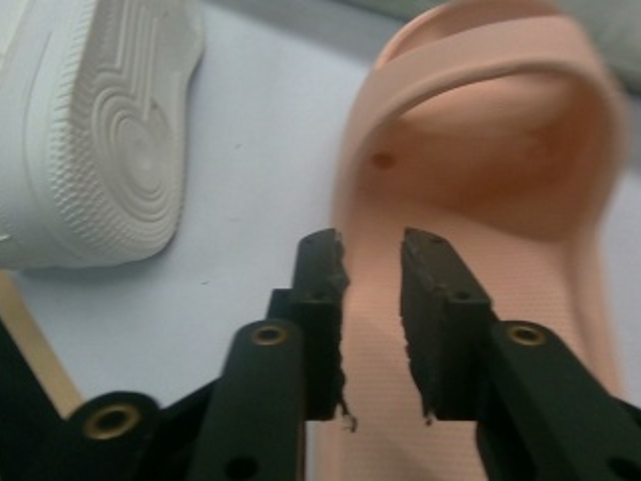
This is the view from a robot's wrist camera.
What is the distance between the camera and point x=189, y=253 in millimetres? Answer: About 211 millimetres
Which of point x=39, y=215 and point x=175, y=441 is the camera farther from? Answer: Point x=39, y=215
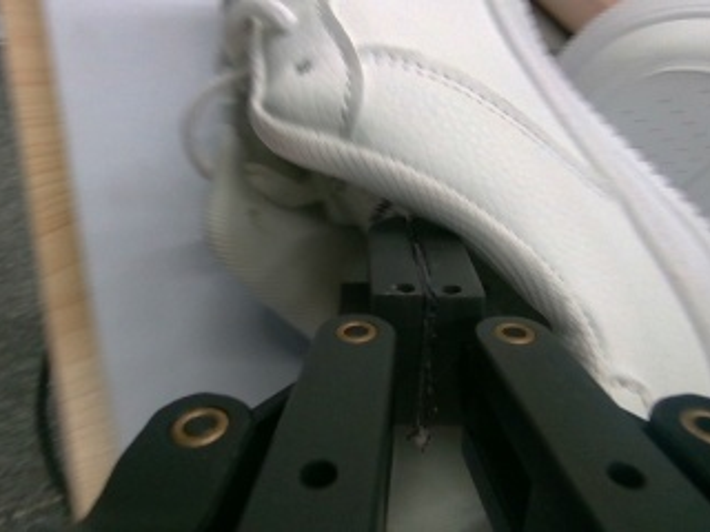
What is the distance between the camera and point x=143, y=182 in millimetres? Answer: About 174 millimetres
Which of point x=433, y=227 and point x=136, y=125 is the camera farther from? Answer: Point x=136, y=125
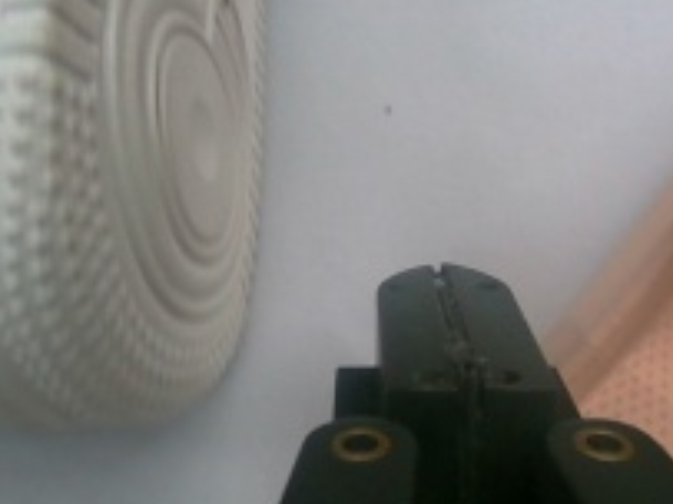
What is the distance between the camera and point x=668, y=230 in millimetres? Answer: About 137 millimetres
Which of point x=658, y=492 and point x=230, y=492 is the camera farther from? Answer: Point x=230, y=492
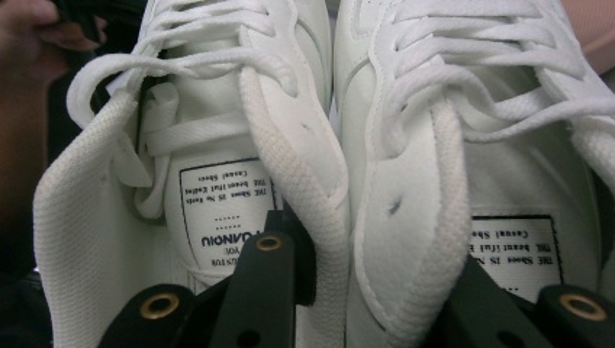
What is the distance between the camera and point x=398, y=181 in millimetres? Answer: About 76 millimetres
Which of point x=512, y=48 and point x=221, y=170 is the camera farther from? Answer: Point x=221, y=170
